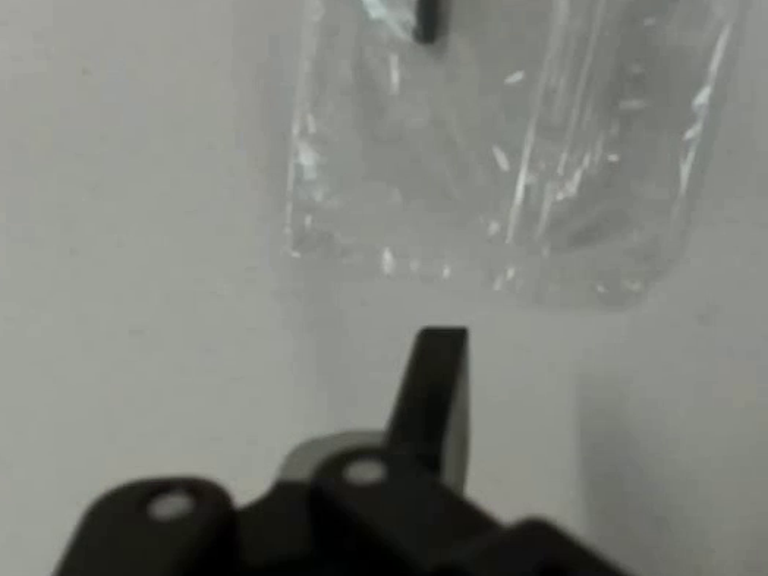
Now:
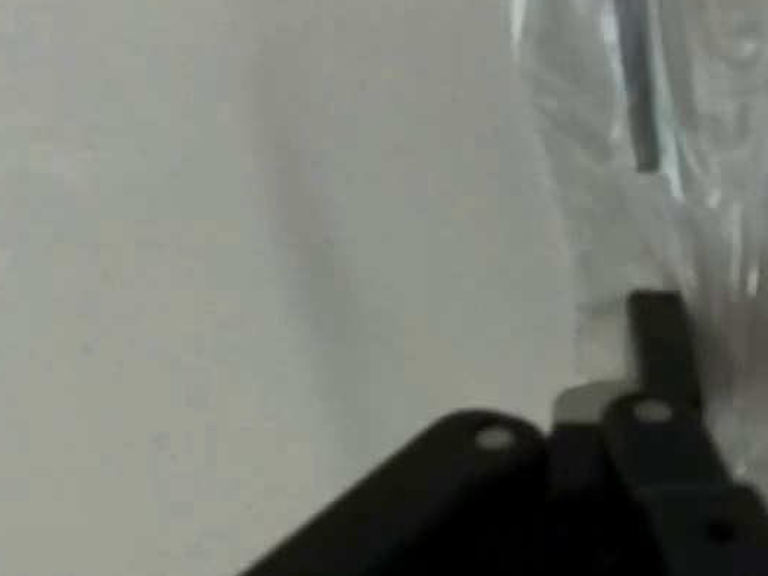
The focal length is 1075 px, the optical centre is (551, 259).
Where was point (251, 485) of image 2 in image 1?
[217, 374]
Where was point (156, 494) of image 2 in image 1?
[130, 380]
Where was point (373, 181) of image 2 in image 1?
[337, 113]
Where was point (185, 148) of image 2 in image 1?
[170, 77]
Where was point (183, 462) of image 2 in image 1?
[157, 352]
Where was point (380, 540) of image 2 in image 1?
on the gripper
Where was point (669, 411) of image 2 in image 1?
on the gripper
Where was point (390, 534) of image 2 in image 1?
on the gripper
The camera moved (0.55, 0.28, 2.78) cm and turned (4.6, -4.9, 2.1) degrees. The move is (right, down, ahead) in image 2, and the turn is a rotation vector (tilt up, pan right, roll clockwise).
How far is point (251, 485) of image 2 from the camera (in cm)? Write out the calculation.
Same point in image 1: (217, 374)
Lens distortion: small
Corrected for the turn = (217, 374) rotated by (-4.6, 4.9, -2.1) degrees = (318, 469)
Parallax in x = 318 - 251 = 67 px
Pixels from centre = 318 - 551 = -233 px
Depth = (focal length * move right - pixels from centre * move ahead) / parallax = (1075 * 0.55 - (-233) * 2.78) / 67 = (591.25 - (-647.74)) / 67 = 1238.99 / 67 = 18.5 cm
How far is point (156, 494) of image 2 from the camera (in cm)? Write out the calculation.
Same point in image 1: (130, 380)
Lens distortion: small
Corrected for the turn = (130, 380) rotated by (-4.6, 4.9, -2.1) degrees = (234, 477)
Parallax in x = 234 - 156 = 78 px
Pixels from centre = 234 - 551 = -317 px
Depth = (focal length * move right - pixels from centre * move ahead) / parallax = (1075 * 0.55 - (-317) * 2.78) / 78 = (591.25 - (-881.26)) / 78 = 1472.51 / 78 = 18.9 cm
